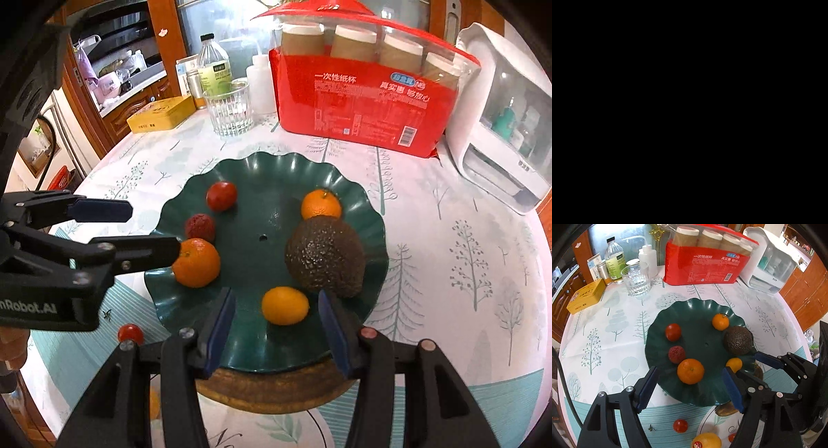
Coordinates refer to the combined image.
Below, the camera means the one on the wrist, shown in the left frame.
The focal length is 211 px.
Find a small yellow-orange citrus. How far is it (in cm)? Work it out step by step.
Location: (285, 306)
Edge pixels: (261, 306), (309, 306)
Apparent size = 309 − 261 = 48 px
Actual size ≈ 3.7 cm
Depth = focal length × actual size / apparent size = 211 × 3.7 / 48 = 16.3 cm
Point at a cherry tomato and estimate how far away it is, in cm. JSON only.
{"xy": [130, 333], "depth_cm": 14.9}
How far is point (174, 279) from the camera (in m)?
0.187
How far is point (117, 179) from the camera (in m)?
0.317
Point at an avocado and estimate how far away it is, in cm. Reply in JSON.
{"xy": [325, 256], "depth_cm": 14.5}
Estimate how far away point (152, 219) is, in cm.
24.9
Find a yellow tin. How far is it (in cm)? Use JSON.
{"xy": [162, 112], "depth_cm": 35.9}
